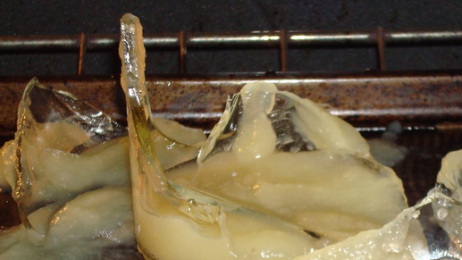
Depth estimate for the upright glass shard at (249, 179), please. I need it in centimeters. 40.3 cm.
